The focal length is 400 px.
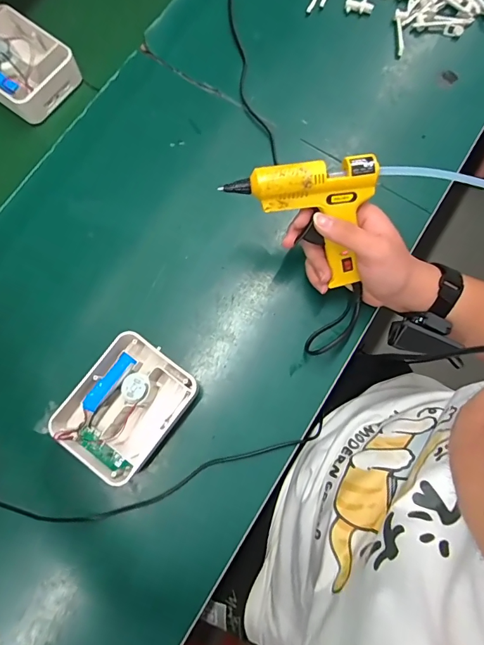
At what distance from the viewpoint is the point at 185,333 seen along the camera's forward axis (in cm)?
45.8

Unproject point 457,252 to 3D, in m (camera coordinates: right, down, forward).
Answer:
(0.626, -0.204, 1.172)

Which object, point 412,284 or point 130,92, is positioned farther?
point 130,92

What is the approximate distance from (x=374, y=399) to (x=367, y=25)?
0.501 metres

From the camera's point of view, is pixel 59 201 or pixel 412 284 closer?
pixel 412 284

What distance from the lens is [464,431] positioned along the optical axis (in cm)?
13.1

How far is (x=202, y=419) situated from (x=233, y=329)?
0.341 feet

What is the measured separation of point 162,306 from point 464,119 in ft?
1.512

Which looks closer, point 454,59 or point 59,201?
point 59,201

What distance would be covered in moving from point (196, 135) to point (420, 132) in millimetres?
287

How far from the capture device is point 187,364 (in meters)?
0.446

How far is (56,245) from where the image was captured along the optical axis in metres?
0.458

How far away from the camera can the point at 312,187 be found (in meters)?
0.372

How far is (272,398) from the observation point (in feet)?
1.446

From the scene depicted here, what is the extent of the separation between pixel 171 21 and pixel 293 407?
513 mm

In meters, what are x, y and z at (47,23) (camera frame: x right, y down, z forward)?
(-0.315, -0.485, 0.654)

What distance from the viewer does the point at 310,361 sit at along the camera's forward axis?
17.70 inches

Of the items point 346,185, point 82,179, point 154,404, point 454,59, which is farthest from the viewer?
point 454,59

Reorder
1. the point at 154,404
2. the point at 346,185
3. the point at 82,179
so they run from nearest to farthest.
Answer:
the point at 346,185 < the point at 154,404 < the point at 82,179

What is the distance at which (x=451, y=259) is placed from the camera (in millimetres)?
1181

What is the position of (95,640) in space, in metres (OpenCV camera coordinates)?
(-0.140, 0.305, 0.386)

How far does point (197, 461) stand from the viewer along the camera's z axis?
42.6 cm

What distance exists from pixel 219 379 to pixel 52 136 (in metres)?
0.391
